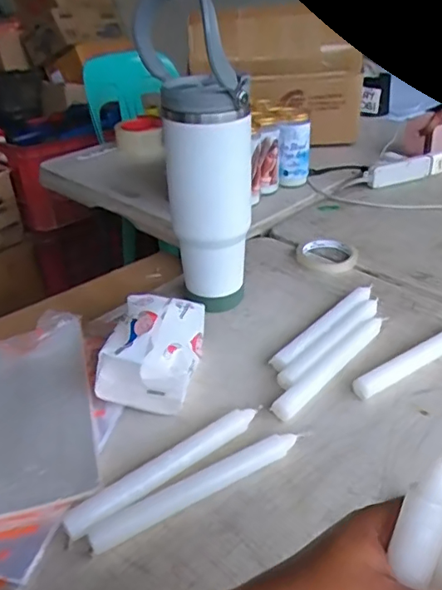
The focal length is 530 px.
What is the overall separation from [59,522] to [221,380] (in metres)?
0.22

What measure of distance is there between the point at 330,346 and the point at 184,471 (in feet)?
0.77

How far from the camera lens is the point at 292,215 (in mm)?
972

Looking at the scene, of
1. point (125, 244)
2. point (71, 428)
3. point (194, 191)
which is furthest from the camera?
point (125, 244)

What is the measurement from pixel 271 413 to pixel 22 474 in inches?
9.35

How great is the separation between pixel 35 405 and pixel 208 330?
0.717 feet

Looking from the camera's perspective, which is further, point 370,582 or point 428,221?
point 428,221

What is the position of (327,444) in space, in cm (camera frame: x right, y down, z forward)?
(10.0, 14.0, 48.9)

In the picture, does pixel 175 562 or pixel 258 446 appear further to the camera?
pixel 258 446

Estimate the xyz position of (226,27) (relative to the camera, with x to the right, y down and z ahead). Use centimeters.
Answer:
(1.2, -58.2, 117.2)

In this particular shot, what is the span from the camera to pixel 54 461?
46.6cm

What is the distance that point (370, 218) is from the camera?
935mm

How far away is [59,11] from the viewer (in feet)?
8.00

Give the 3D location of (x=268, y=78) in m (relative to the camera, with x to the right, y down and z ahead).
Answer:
(0.106, -0.479, 1.185)

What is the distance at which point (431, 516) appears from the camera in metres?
0.24

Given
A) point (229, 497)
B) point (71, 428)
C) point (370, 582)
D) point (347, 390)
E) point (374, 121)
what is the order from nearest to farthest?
point (370, 582) < point (229, 497) < point (71, 428) < point (347, 390) < point (374, 121)

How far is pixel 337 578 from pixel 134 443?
0.31m

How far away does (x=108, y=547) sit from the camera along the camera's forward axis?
0.41m

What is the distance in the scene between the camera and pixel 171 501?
1.457ft

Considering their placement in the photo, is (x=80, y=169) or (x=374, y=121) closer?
(x=80, y=169)

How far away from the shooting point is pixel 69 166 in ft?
3.94

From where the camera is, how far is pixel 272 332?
66.5 cm

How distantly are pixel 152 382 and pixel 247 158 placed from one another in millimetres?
282
